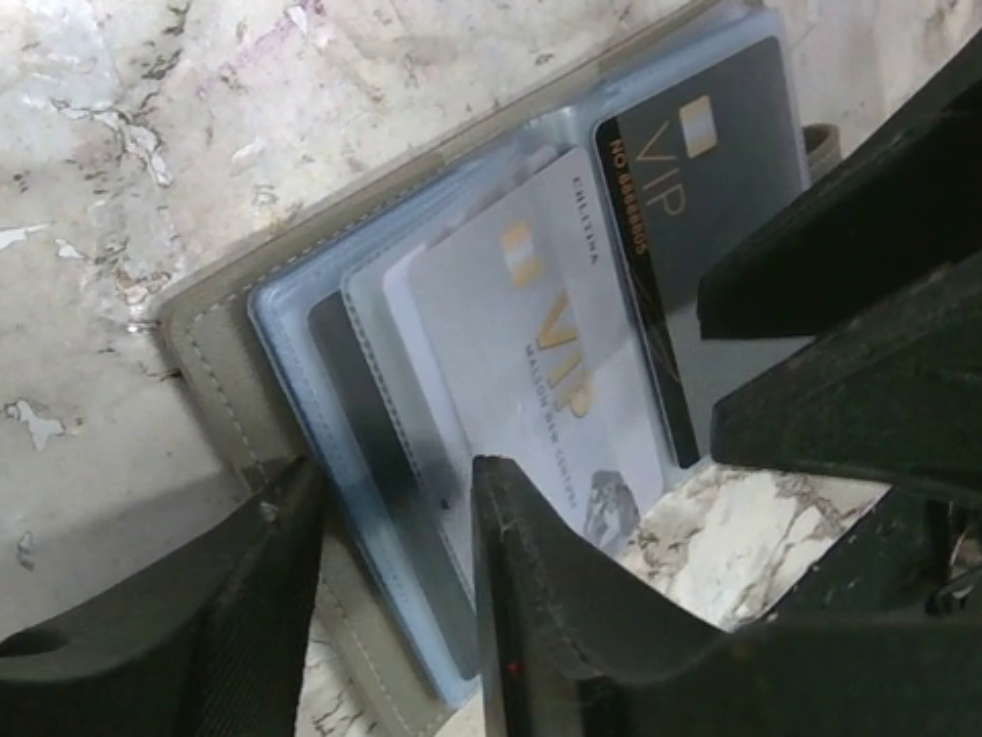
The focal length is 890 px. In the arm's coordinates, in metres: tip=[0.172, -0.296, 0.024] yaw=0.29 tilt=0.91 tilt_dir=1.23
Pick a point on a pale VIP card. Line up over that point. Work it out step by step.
Pale VIP card: at (518, 293)
Going straight down, the gripper lands at: (386, 471)
Gap right in the image ~ 0.029 m
Gap up in the image ~ 0.029 m
Image right, in the arm's axes = (cos(yaw), sin(yaw)) = (cos(0.29), sin(0.29)) = (0.958, 0.286)
Image up, in the arm's axes = (-sin(yaw), cos(yaw)) = (-0.286, 0.958)
Move = gap right * image right + gap up * image up = 0.029 * (0.958, 0.286) + 0.029 * (-0.286, 0.958) = (0.019, 0.036) m
Target = tip + move = (0.172, -0.296) + (0.019, 0.036) = (0.191, -0.260) m
Distance to move = sqrt(0.019**2 + 0.036**2) = 0.041 m
Lined up already (within 0.02 m)? 0.041 >= 0.02, so no
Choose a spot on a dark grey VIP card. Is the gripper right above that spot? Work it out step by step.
Dark grey VIP card: at (700, 148)
Going straight down, the gripper lands at: (386, 471)
Gap right in the image ~ 0.081 m
Gap up in the image ~ 0.057 m
Image right, in the arm's axes = (cos(yaw), sin(yaw)) = (cos(0.29), sin(0.29)) = (0.958, 0.286)
Image up, in the arm's axes = (-sin(yaw), cos(yaw)) = (-0.286, 0.958)
Move = gap right * image right + gap up * image up = 0.081 * (0.958, 0.286) + 0.057 * (-0.286, 0.958) = (0.061, 0.078) m
Target = tip + move = (0.172, -0.296) + (0.061, 0.078) = (0.233, -0.218) m
Distance to move = sqrt(0.061**2 + 0.078**2) = 0.099 m
Lined up (within 0.02 m)? 0.099 >= 0.02, so no
